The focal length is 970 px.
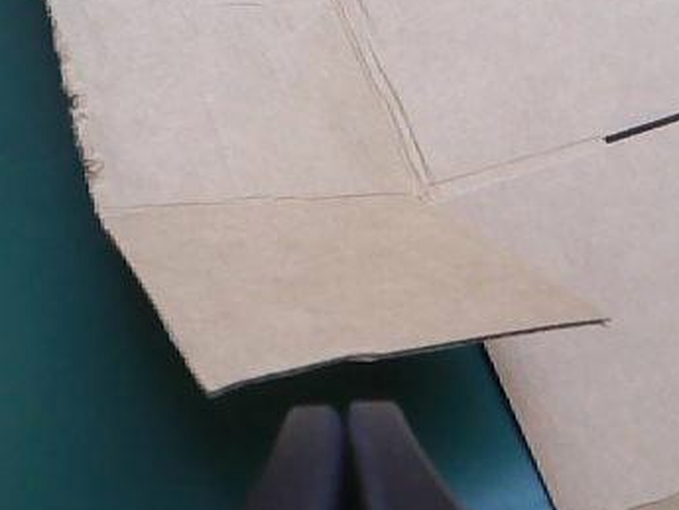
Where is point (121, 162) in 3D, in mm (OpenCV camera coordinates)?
(-67, -29, 300)

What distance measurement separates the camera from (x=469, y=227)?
28.4cm

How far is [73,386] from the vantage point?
0.880 feet

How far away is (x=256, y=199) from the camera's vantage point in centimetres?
29.1

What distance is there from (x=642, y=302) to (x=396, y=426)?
0.179 meters

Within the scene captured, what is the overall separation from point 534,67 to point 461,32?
0.028 metres

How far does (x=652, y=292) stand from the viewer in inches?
10.69

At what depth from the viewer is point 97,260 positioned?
287mm

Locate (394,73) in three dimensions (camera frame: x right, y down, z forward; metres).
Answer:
(0.018, -0.059, 0.314)

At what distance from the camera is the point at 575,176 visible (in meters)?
0.291

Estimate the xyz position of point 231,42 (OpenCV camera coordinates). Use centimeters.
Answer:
(-3.6, -7.1, 32.3)

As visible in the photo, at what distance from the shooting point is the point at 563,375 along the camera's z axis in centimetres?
26.1

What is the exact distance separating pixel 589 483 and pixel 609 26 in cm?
15.2

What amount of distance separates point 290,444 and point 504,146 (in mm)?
209

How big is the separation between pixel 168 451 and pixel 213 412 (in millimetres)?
15

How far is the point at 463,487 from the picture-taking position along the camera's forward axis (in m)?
0.249

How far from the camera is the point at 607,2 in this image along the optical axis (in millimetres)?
323

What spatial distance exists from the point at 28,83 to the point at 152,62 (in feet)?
0.137
